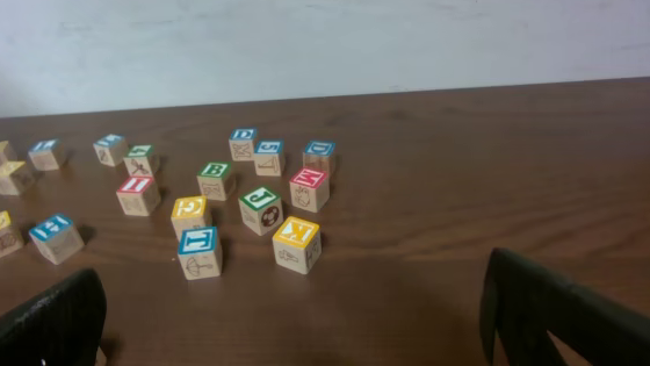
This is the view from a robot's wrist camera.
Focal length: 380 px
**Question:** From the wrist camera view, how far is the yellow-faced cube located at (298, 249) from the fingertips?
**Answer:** 20.6 cm

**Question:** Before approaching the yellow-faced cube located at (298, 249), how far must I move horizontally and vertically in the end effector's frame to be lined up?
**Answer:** right 1.1 cm, down 11.9 cm

